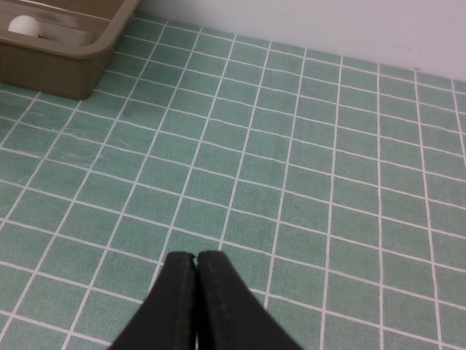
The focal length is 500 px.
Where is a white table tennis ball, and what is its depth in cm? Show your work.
Pixel: (28, 22)
Endpoints: (11, 21), (41, 28)
Size in pixels = √((41 − 11)² + (28 − 21)²) = 31 px
Actual size ≈ 3.8 cm
Distance = focal length × actual size / size in pixels = 500 × 3.8 / 31 = 61.3 cm
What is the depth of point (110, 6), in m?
0.686
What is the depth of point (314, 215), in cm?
50.0
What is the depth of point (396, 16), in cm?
64.2
